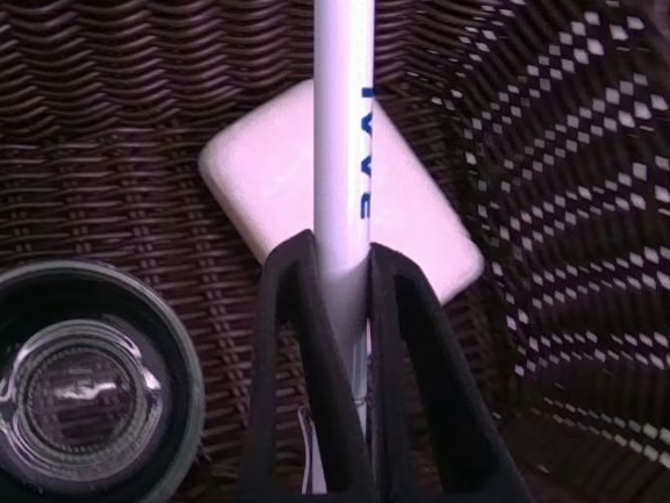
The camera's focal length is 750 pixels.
I need to know which of the white pen seen at x=343, y=77 and the white rectangular block seen at x=266, y=175 is farther from the camera.
=> The white rectangular block
I need to know which of the spot at x=1, y=342 and the spot at x=502, y=48 is farther from the camera.
=> The spot at x=502, y=48
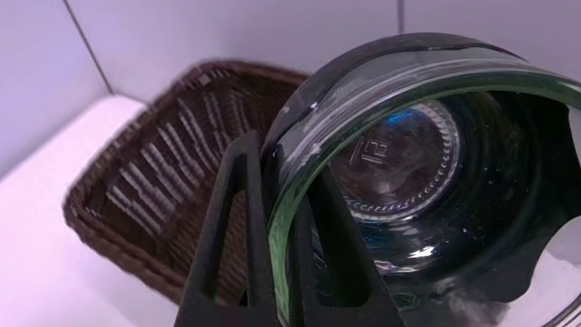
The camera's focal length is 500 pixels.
I need to know which of the dark brown woven basket seen at x=165, y=176 and the spot at x=442, y=292 is farther from the camera.
=> The dark brown woven basket seen at x=165, y=176
I need to know which of the spot at x=552, y=124 and the spot at x=13, y=294 is farther from the camera.
=> The spot at x=13, y=294
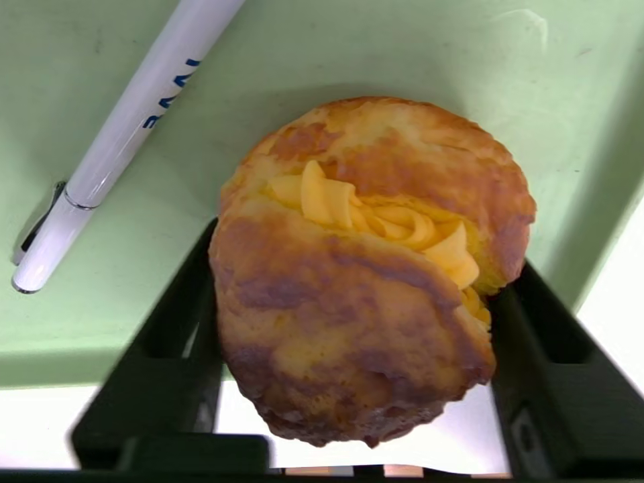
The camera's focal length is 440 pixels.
I need to know which of the spot at x=115, y=296 and the golden-brown pastry seen at x=361, y=282 is farther from the camera.
=> The spot at x=115, y=296
I need to know which of the spot at x=54, y=172 and the spot at x=179, y=317 is farther from the camera.
=> The spot at x=54, y=172
